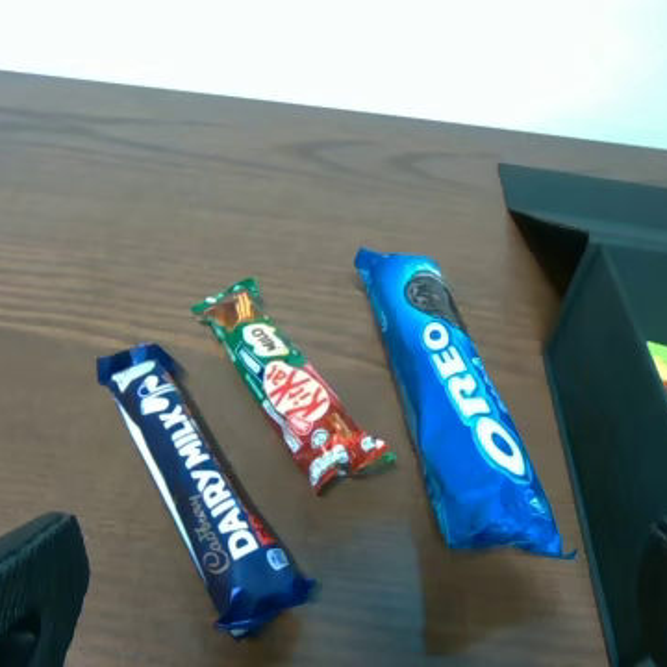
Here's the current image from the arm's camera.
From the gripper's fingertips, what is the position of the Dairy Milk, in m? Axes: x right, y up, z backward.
-0.058, -0.026, -0.137
